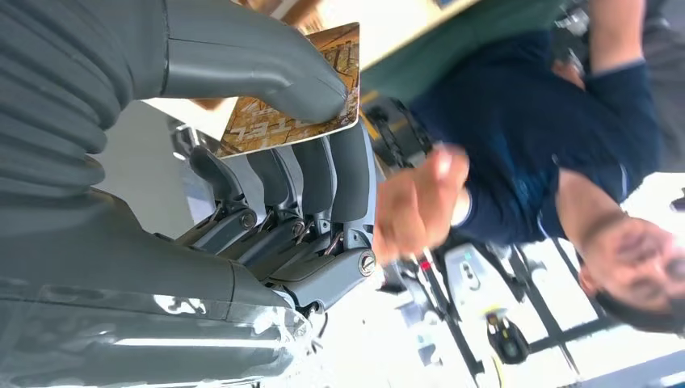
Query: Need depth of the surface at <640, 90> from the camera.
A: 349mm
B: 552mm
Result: B
